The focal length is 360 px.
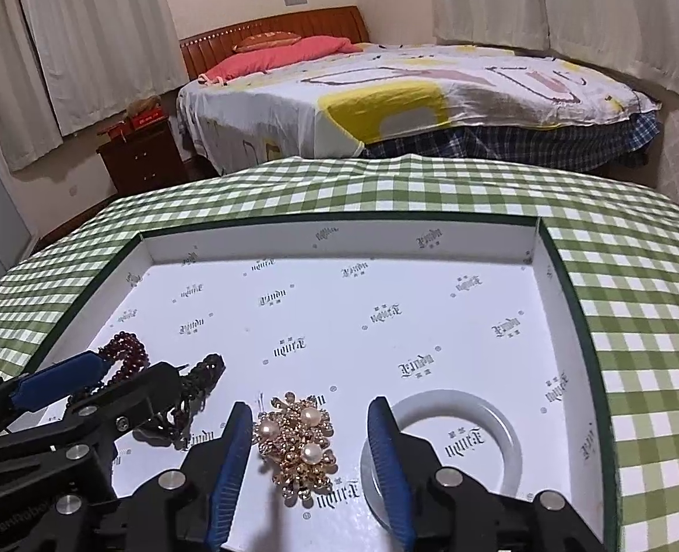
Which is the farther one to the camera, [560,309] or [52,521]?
[560,309]

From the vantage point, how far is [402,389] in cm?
16.3

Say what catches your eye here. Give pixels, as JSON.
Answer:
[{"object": "white bangle", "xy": [483, 437]}, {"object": "green checked tablecloth", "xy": [669, 390]}]

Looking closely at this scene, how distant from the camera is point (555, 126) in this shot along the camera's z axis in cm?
64.7

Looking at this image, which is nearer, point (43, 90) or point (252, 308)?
point (252, 308)

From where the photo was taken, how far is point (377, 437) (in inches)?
3.88

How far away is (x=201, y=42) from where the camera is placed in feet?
6.053

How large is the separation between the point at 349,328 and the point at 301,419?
0.219 ft

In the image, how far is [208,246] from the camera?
0.912 feet

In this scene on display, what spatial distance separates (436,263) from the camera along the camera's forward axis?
234 mm

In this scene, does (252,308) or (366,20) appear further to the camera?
(366,20)

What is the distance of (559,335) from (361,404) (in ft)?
0.361

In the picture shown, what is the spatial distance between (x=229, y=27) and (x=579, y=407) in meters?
2.606

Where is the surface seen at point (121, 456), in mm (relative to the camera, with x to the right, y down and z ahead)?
(-116, 94, 146)

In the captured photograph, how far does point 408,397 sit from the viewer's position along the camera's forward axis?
0.521 feet

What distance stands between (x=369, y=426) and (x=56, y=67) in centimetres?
248.5

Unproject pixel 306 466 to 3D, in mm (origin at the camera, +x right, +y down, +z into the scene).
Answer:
(-12, 77, 130)

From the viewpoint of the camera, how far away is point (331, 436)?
0.148 meters
